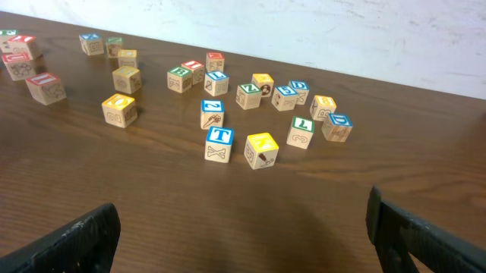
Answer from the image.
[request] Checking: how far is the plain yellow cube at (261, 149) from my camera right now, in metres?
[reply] 0.282
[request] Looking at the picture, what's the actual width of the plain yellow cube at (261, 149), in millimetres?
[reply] 44
